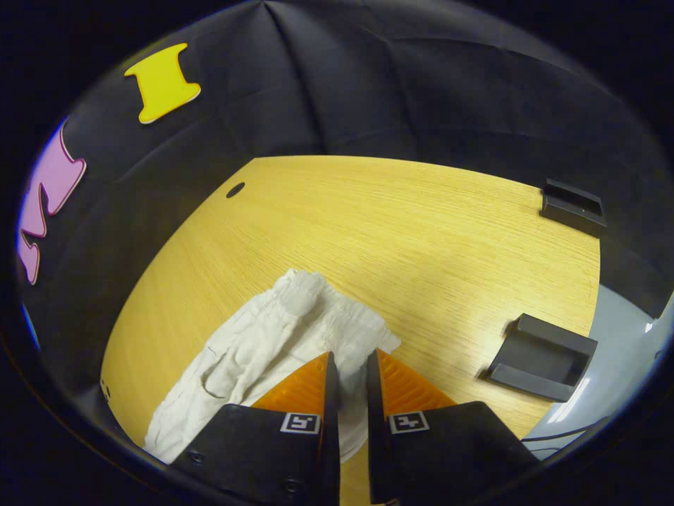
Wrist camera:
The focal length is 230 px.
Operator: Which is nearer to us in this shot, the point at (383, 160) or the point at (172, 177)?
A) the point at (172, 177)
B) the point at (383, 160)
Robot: B
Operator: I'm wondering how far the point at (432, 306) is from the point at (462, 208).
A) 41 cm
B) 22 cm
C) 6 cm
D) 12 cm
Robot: D
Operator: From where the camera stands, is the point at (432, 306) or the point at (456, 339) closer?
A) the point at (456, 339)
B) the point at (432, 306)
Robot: A
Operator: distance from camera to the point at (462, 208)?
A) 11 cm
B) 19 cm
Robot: B
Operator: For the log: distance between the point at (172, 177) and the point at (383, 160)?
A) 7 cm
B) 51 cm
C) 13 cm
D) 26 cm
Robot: B
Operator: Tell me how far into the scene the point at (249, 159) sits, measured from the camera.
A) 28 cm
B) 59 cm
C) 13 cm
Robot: B
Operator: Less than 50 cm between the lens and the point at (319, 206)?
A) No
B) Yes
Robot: B
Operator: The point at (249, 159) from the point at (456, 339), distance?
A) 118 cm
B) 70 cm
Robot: B
